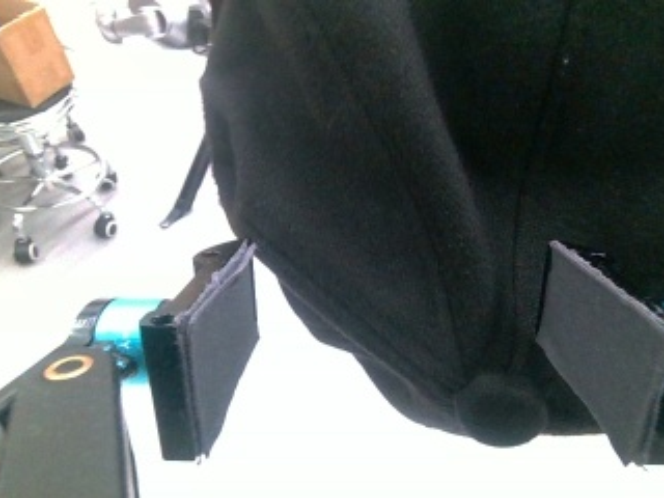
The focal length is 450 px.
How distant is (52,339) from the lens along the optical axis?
3.762ft

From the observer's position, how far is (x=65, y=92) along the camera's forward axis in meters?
1.140

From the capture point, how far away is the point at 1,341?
1.130 meters

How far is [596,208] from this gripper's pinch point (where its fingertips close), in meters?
0.088

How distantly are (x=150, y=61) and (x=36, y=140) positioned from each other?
953mm

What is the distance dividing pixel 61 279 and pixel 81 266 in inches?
2.38

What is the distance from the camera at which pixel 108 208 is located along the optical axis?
57.46 inches

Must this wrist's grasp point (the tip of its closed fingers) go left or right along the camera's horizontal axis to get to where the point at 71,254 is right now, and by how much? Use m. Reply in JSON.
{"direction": "left", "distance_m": 0.761}

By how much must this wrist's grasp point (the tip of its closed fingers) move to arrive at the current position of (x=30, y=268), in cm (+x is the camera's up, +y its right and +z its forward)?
(-4.7, -84.7, 116.7)

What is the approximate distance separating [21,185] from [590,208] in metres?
1.629

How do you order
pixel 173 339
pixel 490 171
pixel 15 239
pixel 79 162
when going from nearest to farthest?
1. pixel 173 339
2. pixel 490 171
3. pixel 15 239
4. pixel 79 162

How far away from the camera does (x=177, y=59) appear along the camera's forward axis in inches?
83.50

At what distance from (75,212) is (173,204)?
0.287 meters

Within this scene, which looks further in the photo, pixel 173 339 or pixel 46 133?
pixel 46 133

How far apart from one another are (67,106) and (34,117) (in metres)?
0.088

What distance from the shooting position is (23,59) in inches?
39.95

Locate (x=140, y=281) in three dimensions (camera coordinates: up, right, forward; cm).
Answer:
(-9.0, -53.6, 128.8)

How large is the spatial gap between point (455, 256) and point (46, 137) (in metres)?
1.643

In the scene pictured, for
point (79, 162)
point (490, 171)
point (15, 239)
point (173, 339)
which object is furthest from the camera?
point (79, 162)

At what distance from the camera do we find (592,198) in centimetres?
15.2

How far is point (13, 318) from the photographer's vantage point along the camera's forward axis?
1172 mm

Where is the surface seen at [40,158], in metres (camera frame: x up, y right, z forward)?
(0.262, -0.844, 1.343)

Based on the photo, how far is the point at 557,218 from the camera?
156mm

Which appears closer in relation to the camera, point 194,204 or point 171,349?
point 171,349

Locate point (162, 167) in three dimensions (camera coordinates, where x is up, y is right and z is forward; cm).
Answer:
(29.2, -59.9, 163.1)

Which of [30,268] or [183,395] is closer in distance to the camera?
[183,395]

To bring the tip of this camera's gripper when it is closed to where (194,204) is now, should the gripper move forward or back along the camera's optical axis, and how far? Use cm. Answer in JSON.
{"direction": "forward", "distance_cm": 139.7}
